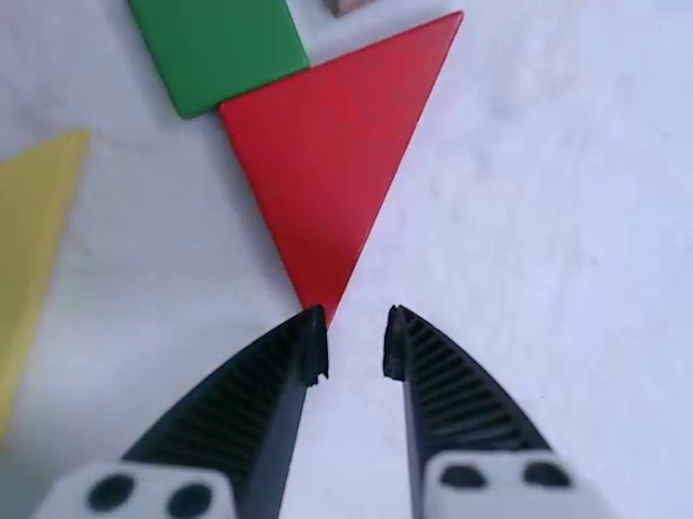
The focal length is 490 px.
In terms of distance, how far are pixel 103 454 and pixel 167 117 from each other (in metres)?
0.095

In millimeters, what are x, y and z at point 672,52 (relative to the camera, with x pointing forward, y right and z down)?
(139, 90, -59)

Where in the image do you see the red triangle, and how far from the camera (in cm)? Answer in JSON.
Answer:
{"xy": [331, 163], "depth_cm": 12.9}

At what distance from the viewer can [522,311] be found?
5.77 inches

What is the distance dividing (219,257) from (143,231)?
20 millimetres

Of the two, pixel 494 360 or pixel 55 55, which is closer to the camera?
pixel 55 55

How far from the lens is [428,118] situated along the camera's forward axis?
134mm

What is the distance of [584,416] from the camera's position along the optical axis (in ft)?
0.511

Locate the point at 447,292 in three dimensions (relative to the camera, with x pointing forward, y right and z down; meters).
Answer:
(0.143, 0.026, 0.010)

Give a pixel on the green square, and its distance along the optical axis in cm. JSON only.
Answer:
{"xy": [217, 49], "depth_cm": 11.7}

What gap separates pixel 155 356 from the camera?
5.31 inches

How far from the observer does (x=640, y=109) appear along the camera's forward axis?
0.460 ft

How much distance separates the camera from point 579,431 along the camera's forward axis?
15.7 cm

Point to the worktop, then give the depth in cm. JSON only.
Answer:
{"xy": [562, 163], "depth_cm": 14.0}

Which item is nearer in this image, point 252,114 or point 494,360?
point 252,114

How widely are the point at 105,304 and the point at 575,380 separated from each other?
139mm

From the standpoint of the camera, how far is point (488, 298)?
0.474 ft

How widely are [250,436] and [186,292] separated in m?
0.057

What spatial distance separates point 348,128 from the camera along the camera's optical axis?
0.127 meters
